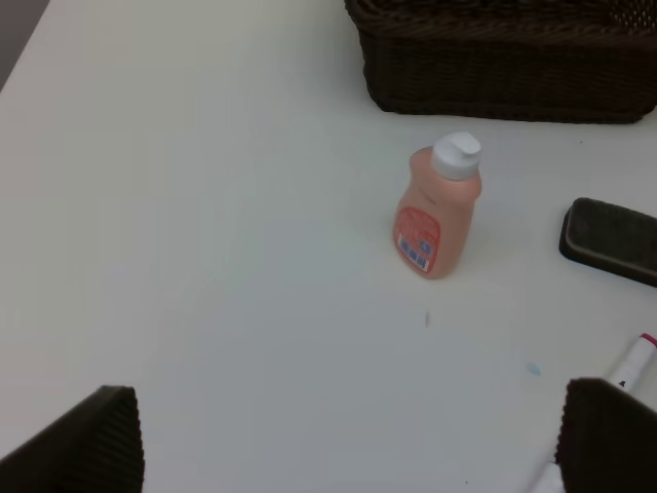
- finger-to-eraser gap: 37 cm
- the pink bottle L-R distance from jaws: 6 cm to the right
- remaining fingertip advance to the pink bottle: 24 cm
